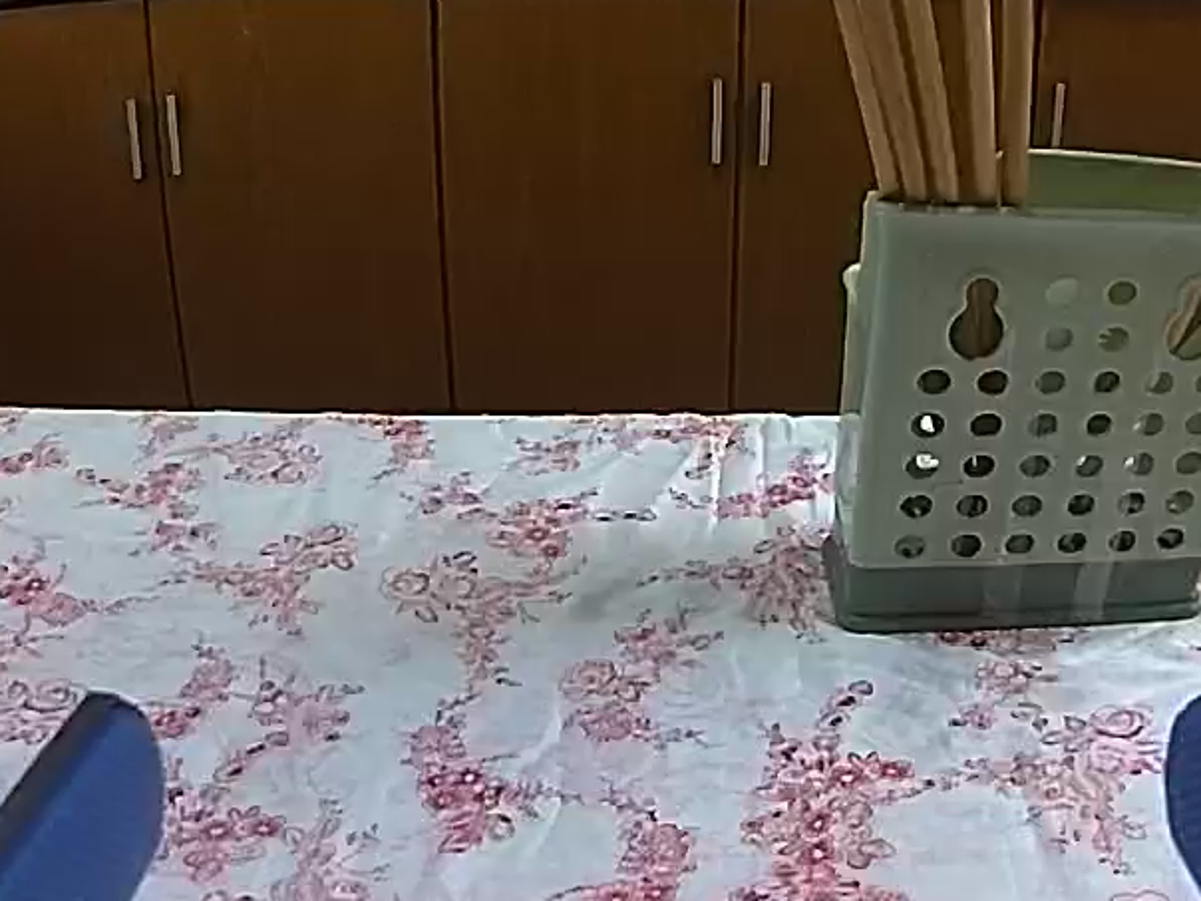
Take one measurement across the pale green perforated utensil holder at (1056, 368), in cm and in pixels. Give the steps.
True size ≈ 15.1 cm
Edges: (1041, 626), (1079, 154)
Size in the image = sqrt((1079 - 1041)^2 + (626 - 154)^2) = 474 px
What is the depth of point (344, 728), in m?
0.325
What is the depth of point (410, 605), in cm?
38.1
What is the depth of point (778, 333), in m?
1.571
